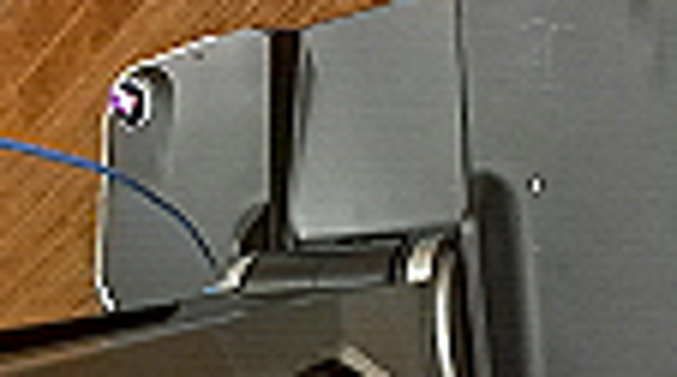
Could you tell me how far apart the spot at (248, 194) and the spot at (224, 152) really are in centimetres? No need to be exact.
Around 5 centimeters, point to point.

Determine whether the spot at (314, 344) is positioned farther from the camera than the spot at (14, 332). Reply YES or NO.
YES

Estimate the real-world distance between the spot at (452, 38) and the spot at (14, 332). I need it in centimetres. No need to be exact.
Around 39 centimeters, point to point.

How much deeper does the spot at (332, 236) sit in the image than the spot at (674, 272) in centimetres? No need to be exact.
Close to 15 centimeters.

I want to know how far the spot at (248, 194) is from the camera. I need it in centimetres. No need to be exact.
I'd estimate 53 centimeters.

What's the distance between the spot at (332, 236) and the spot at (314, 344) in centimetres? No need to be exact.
That's roughly 26 centimeters.

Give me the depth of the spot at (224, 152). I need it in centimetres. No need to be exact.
It's roughly 55 centimeters from the lens.

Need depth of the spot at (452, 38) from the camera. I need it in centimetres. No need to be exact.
About 46 centimeters.

